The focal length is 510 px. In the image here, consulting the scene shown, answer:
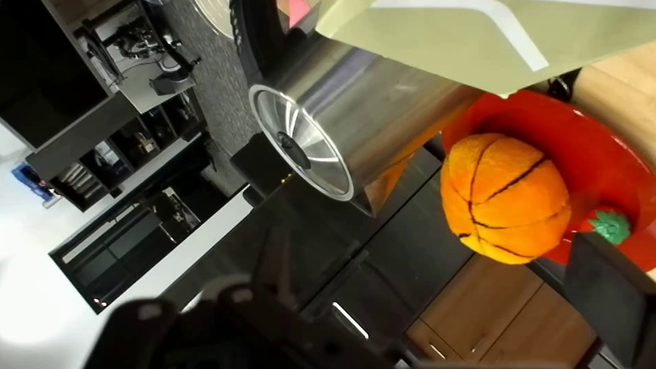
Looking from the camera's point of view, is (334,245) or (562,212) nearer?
(562,212)

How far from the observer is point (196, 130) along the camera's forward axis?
18.981ft

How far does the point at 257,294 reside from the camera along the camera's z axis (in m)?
0.114

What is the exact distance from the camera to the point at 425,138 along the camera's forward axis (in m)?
0.410

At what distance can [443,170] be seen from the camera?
0.553 m

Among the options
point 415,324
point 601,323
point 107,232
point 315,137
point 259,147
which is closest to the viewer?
point 601,323

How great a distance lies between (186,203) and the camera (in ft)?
18.731

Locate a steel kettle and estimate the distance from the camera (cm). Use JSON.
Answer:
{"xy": [370, 100], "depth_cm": 36.3}

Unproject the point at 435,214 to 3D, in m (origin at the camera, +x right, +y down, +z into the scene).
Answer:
(0.534, 0.151, 2.503)

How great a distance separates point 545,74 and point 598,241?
0.128 meters

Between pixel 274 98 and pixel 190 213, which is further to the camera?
pixel 190 213

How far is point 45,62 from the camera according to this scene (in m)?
3.960

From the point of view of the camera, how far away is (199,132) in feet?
19.127

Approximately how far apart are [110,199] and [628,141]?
18.638 ft

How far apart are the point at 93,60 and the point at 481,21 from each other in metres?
4.767

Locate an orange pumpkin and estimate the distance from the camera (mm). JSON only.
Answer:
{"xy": [503, 197], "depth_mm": 490}

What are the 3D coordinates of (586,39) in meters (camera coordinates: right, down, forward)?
(0.110, -0.062, 0.214)

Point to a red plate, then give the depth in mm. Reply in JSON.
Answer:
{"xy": [642, 179], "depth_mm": 448}

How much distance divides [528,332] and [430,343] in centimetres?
48.3

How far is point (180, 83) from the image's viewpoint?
497.0 centimetres
